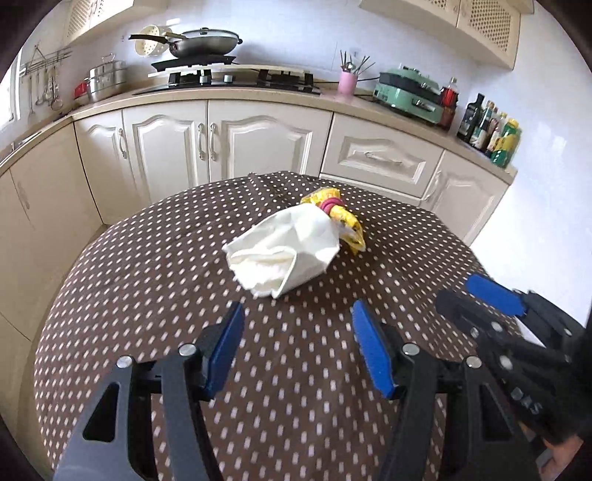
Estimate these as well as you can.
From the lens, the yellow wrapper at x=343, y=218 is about 22.1cm away.
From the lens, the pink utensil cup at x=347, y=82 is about 81.8cm away.
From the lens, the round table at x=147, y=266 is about 18.6cm away.
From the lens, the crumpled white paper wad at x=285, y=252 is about 16.0cm away.
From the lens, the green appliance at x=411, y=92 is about 59.7cm away.
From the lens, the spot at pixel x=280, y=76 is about 75.0cm away.
